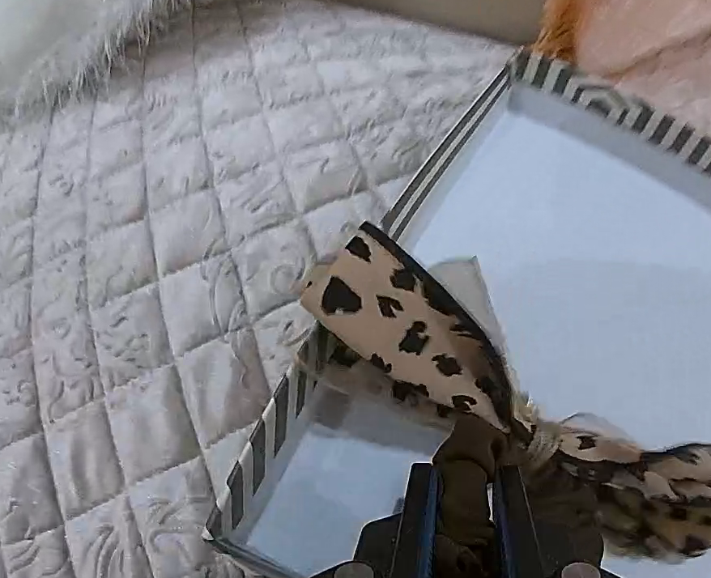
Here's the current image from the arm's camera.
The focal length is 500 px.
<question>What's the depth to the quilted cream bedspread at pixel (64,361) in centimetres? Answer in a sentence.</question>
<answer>The camera is separated from the quilted cream bedspread at pixel (64,361) by 17.0 cm.</answer>
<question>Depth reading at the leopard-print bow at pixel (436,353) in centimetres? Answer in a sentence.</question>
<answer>The depth of the leopard-print bow at pixel (436,353) is 12.2 cm.</answer>
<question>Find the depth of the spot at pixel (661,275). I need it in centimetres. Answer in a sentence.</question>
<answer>The distance from the camera to the spot at pixel (661,275) is 18.0 cm.</answer>
